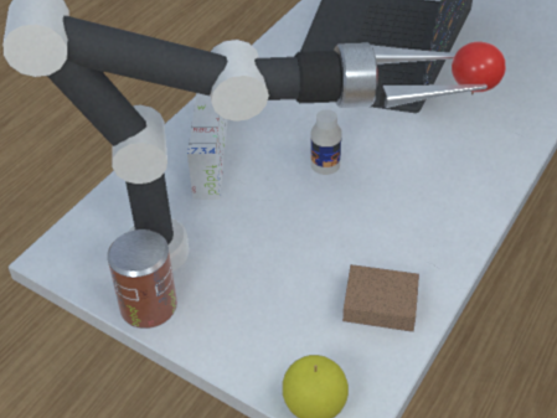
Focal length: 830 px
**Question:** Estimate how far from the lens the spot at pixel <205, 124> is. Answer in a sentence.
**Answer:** The spot at pixel <205, 124> appears at a camera distance of 1.174 m.

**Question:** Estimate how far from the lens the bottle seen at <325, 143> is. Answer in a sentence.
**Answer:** The bottle seen at <325, 143> appears at a camera distance of 1.184 m.

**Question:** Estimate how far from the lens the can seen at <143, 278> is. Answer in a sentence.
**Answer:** The can seen at <143, 278> appears at a camera distance of 0.967 m.

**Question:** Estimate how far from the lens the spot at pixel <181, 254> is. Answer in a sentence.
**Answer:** The spot at pixel <181, 254> appears at a camera distance of 1.094 m.

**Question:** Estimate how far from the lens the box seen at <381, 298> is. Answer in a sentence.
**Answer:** The box seen at <381, 298> appears at a camera distance of 1.033 m.

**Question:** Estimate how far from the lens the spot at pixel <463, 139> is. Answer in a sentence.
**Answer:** The spot at pixel <463, 139> appears at a camera distance of 1.278 m.

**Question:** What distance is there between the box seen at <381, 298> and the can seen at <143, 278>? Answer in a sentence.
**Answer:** Taking depth into account, the box seen at <381, 298> and the can seen at <143, 278> are 0.293 m apart.

